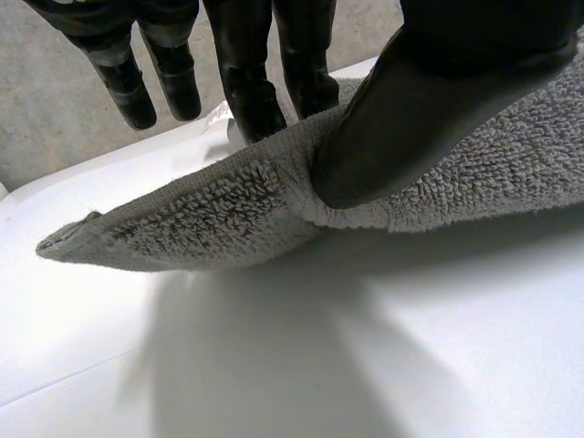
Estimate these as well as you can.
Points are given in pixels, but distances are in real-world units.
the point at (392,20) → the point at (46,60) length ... 0.611 m
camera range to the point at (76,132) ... 0.600 m
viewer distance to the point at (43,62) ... 0.548 m
